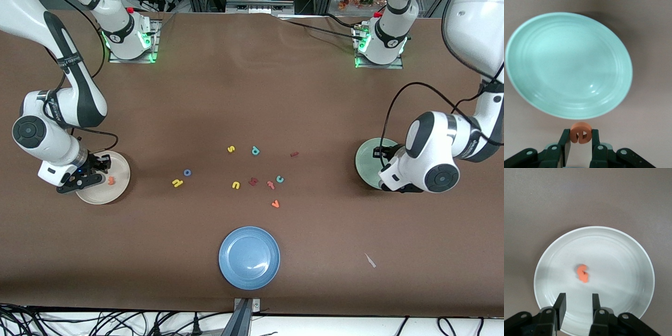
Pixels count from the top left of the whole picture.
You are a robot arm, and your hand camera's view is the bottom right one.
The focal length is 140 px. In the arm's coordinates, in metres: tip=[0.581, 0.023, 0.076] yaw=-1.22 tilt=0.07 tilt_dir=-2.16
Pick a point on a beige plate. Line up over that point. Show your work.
Beige plate: at (594, 241)
Going straight down, the gripper lands at: (580, 279)
Gap right in the image ≈ 0.025 m
Gap up in the image ≈ 0.066 m
Image right, in the arm's axes = (cos(yaw), sin(yaw)) = (cos(-1.22), sin(-1.22)) = (0.344, -0.939)
Image up, in the arm's axes = (-sin(yaw), cos(yaw)) = (0.939, 0.344)
Move = gap right × image right + gap up × image up = 0.025 × (0.344, -0.939) + 0.066 × (0.939, 0.344) = (0.071, -0.001) m
Target = tip + move = (0.581, 0.023) + (0.071, -0.001) = (0.652, 0.022) m
Length of the move = √(0.071² + (-0.001)²) = 0.071 m
Lined up to begin with (within 0.02 m)? 0.071 ≥ 0.02, so no
